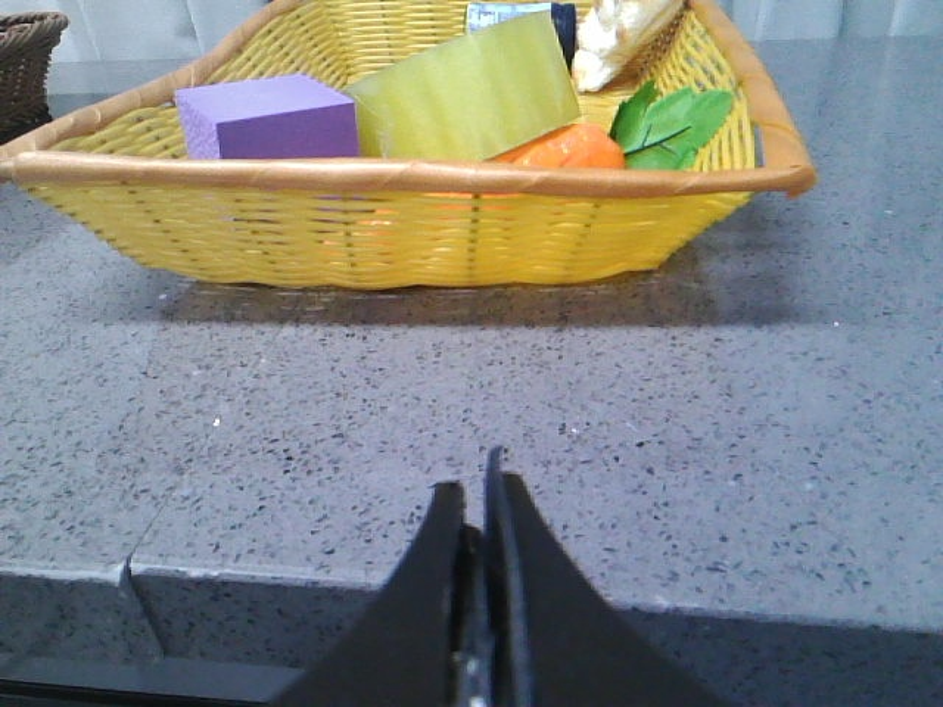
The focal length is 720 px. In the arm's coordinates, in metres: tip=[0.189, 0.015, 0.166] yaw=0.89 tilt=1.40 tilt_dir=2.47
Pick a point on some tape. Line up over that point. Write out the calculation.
Tape: pixel (464, 90)
Going straight down, the gripper lands: below the image
Gap right in the image ≈ -0.002 m
Gap up in the image ≈ 0.223 m
Image right, in the arm's axes = (cos(yaw), sin(yaw)) = (cos(0.89), sin(0.89)) = (0.629, 0.777)
Image up, in the arm's axes = (-sin(yaw), cos(yaw)) = (-0.777, 0.629)
Move = gap right × image right + gap up × image up = -0.002 × (0.629, 0.777) + 0.223 × (-0.777, 0.629) = (-0.175, 0.139) m
New position = tip + move = (0.189, 0.015) + (-0.175, 0.139) = (0.014, 0.154) m
Length of the move = √((-0.175)² + 0.139²) = 0.223 m
Lined up to begin with (within 0.02 m)? 0.223 ≥ 0.02, so no
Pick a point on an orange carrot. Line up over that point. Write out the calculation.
Orange carrot: pixel (568, 143)
Going straight down, the gripper lands: below the image
Gap right in the image ≈ 0.040 m
Gap up in the image ≈ 0.227 m
Image right, in the arm's axes = (cos(yaw), sin(yaw)) = (cos(0.89), sin(0.89)) = (0.629, 0.777)
Image up, in the arm's axes = (-sin(yaw), cos(yaw)) = (-0.777, 0.629)
Move = gap right × image right + gap up × image up = 0.040 × (0.629, 0.777) + 0.227 × (-0.777, 0.629) = (-0.151, 0.174) m
New position = tip + move = (0.189, 0.015) + (-0.151, 0.174) = (0.038, 0.189) m
Length of the move = √((-0.151)² + 0.174²) = 0.230 m
Lined up to begin with (within 0.02 m)? 0.230 ≥ 0.02, so no
